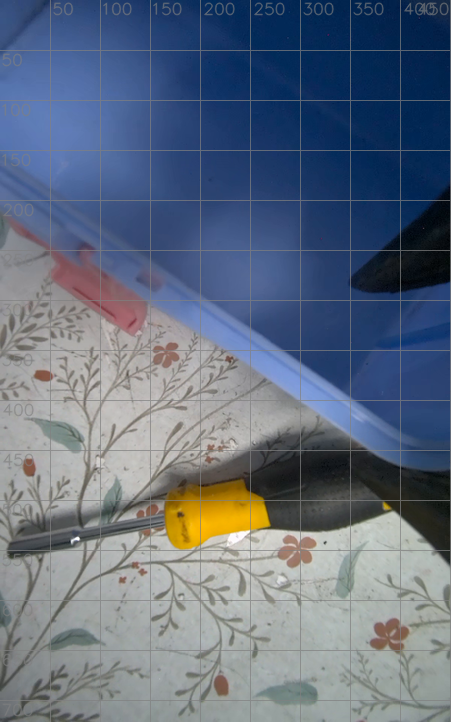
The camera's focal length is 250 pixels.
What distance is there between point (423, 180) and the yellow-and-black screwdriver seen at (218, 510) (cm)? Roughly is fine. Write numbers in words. twenty centimetres
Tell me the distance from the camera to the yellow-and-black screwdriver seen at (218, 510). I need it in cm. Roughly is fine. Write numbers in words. eleven centimetres
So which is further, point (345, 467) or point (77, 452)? point (77, 452)
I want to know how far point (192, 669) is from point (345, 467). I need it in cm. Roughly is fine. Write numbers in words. thirteen centimetres
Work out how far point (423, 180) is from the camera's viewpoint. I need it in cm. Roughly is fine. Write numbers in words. fourteen centimetres
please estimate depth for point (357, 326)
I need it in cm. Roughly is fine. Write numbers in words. fourteen centimetres
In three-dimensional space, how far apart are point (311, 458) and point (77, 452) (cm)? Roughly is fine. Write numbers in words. eleven centimetres
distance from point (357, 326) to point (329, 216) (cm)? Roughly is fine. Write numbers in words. six centimetres
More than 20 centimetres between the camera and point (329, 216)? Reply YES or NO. NO
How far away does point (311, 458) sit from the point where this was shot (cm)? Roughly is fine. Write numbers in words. twelve centimetres
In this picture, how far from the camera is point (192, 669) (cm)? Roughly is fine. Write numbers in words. thirteen centimetres
